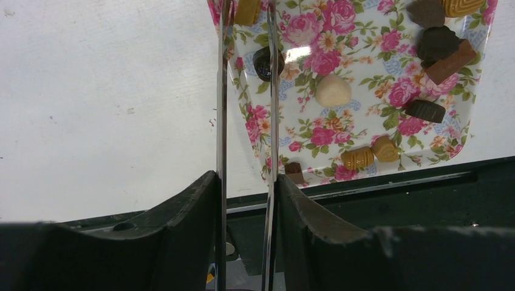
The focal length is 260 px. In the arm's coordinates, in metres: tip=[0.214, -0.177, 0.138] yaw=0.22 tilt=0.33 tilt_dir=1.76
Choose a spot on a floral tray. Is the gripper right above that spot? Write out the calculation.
Floral tray: pixel (347, 37)
Spot straight below the gripper: (250, 99)
Error right in the picture ≈ 0.083 m
Error up in the picture ≈ 0.056 m
Picture right, in the arm's axes = (cos(yaw), sin(yaw)) = (cos(0.22), sin(0.22)) = (0.976, 0.218)
Picture up, in the arm's axes = (-sin(yaw), cos(yaw)) = (-0.218, 0.976)
Move = error right · picture right + error up · picture up = 0.083 · (0.976, 0.218) + 0.056 · (-0.218, 0.976) = (0.069, 0.073) m
New position = tip + move = (0.214, -0.177) + (0.069, 0.073) = (0.283, -0.104) m
Length of the move = √(0.069² + 0.073²) = 0.100 m
Lined up (within 0.02 m)? 0.100 ≥ 0.02, so no
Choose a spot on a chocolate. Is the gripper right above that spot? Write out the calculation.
Chocolate: pixel (446, 66)
Spot straight below the gripper: (250, 99)
Error right in the picture ≈ 0.167 m
Error up in the picture ≈ 0.035 m
Picture right, in the arm's axes = (cos(yaw), sin(yaw)) = (cos(0.22), sin(0.22)) = (0.976, 0.218)
Picture up, in the arm's axes = (-sin(yaw), cos(yaw)) = (-0.218, 0.976)
Move = error right · picture right + error up · picture up = 0.167 · (0.976, 0.218) + 0.035 · (-0.218, 0.976) = (0.155, 0.071) m
New position = tip + move = (0.214, -0.177) + (0.155, 0.071) = (0.369, -0.106) m
Length of the move = √(0.155² + 0.071²) = 0.170 m
Lined up (within 0.02 m)? 0.170 ≥ 0.02, so no
